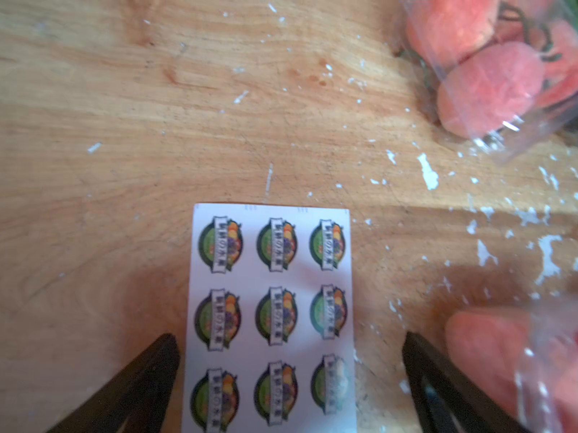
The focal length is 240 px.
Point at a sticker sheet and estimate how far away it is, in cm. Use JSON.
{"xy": [269, 376], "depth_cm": 10.4}
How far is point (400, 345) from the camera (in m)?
0.119
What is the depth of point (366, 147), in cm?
13.2
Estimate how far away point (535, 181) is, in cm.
15.7
